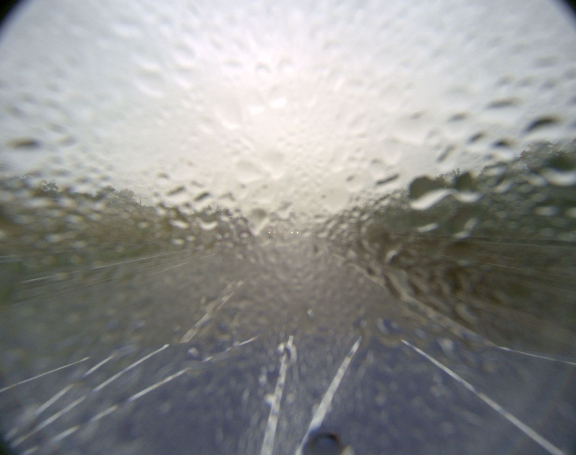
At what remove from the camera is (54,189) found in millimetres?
73811

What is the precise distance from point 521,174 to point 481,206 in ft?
19.6

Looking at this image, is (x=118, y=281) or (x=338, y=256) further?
(x=338, y=256)

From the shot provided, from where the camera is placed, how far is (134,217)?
27.4 m

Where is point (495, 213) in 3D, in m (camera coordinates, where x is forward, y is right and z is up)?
(29.94, 30.55, 2.02)

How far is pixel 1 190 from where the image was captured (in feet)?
195

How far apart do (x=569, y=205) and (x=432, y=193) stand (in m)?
25.9

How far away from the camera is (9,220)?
1436cm

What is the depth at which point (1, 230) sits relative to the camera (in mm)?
13003

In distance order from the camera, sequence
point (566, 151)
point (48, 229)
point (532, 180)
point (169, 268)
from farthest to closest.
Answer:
point (532, 180) > point (566, 151) > point (48, 229) > point (169, 268)

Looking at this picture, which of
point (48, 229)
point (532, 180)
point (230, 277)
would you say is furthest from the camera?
point (532, 180)

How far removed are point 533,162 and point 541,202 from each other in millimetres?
5664

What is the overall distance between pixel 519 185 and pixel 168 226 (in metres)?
49.1

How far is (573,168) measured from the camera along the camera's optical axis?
22148 millimetres

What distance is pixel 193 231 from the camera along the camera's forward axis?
34.1 m

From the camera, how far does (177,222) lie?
34.1 meters

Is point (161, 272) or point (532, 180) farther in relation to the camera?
point (532, 180)

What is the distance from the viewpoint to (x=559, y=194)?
22.8m

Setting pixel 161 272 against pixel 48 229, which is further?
pixel 48 229

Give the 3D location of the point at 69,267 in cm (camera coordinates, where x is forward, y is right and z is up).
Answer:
(1137, -1165, -217)

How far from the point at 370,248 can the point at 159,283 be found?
30.5 feet

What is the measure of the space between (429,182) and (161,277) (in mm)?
64330

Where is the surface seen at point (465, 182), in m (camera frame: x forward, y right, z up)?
(38.57, 33.33, 8.38)
